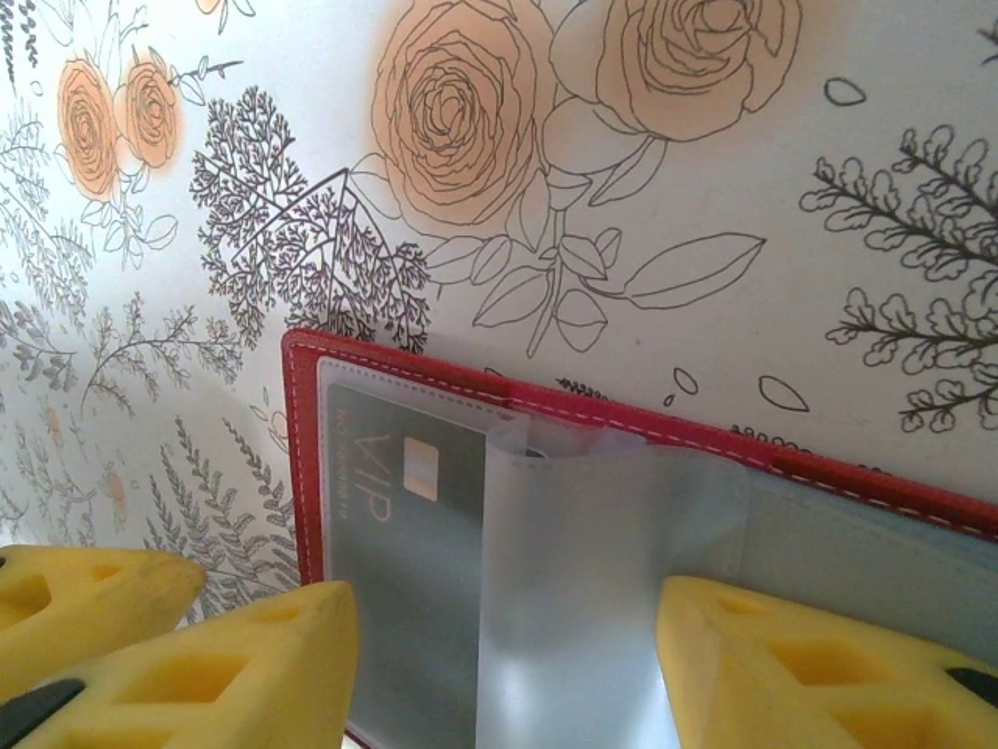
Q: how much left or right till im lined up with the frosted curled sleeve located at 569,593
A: 0.4 inches to the right
